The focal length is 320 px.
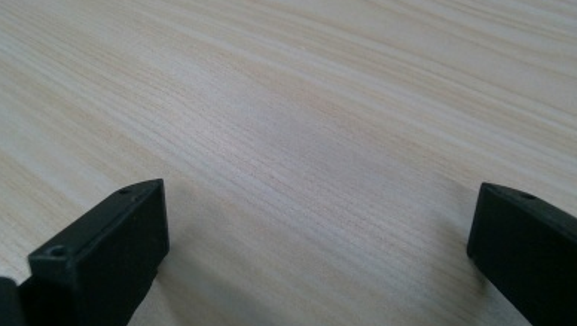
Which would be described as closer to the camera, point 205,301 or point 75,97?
point 205,301

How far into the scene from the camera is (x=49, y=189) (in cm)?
11.1

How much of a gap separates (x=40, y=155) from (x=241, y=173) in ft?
0.246

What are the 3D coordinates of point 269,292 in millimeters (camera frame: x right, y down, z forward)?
(-6, 38, 95)

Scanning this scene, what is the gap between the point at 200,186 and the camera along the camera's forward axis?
0.111 metres

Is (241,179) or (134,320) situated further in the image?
(241,179)

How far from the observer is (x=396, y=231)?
0.103m

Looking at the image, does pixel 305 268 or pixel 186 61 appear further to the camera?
pixel 186 61

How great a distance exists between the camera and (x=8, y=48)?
142mm

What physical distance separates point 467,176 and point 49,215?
14.3cm

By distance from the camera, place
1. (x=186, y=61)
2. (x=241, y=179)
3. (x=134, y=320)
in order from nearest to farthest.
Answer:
1. (x=134, y=320)
2. (x=241, y=179)
3. (x=186, y=61)

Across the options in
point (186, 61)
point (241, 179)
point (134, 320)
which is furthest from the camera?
point (186, 61)

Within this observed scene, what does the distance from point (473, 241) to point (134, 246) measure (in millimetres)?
93

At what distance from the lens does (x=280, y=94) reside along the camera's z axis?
0.129 metres

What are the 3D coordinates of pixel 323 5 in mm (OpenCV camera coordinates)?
(17, -75, 154)

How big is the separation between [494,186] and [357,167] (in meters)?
0.044

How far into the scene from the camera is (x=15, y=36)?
0.477 ft

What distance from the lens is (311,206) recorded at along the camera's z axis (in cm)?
10.7

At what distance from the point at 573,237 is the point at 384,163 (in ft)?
0.199

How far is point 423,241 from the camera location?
102mm

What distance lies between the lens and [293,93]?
0.425 feet

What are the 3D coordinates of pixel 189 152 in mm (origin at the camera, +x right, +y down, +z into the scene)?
(-36, -4, 117)
